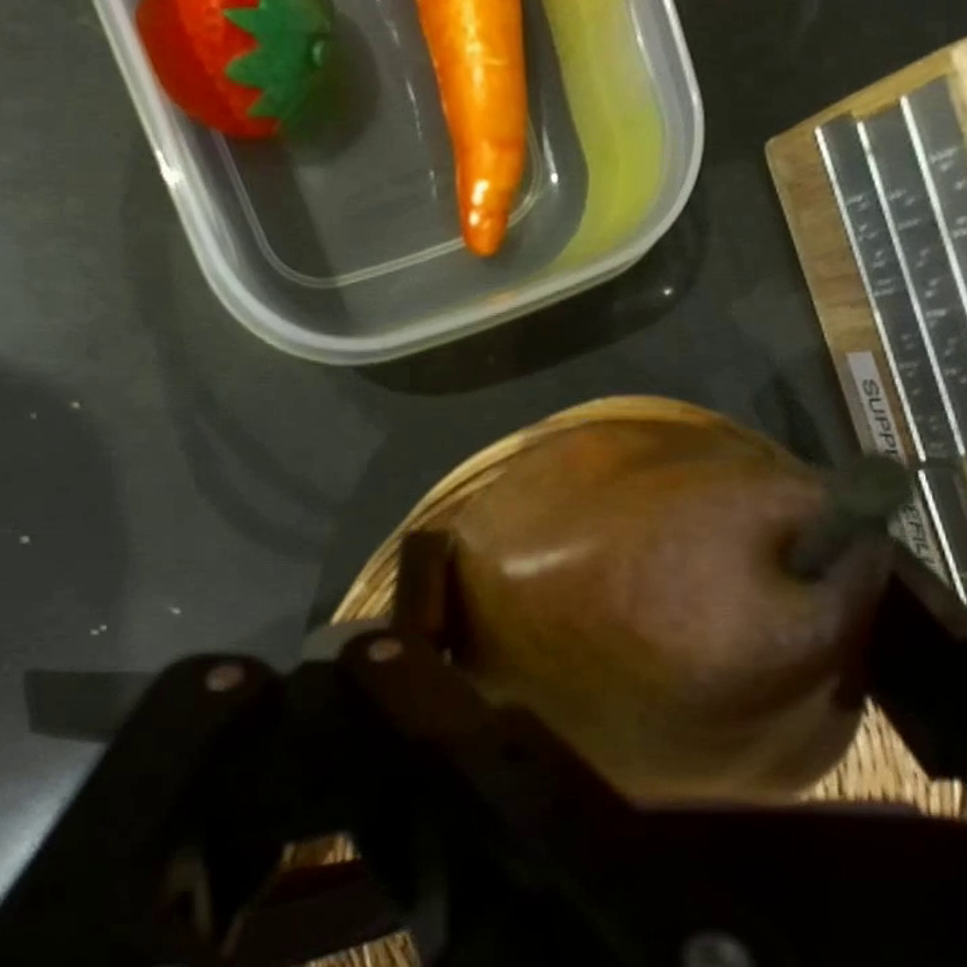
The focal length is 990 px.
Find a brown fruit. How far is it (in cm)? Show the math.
Position in the image: (650, 633)
Edges: (458, 574), (861, 646)
Span in pixels = √((861 − 458)² + (646 − 574)²) = 409 px
Real span ≈ 5.6 cm
Distance from the camera = focal length × real span / span in pixels = 990 × 5.6 / 409 = 13.6 cm
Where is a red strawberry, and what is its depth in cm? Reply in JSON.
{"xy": [233, 49], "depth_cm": 21.4}
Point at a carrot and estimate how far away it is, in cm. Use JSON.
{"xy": [489, 82], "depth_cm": 24.3}
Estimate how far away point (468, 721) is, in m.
0.099
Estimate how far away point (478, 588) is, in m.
0.140
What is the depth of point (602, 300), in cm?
28.5
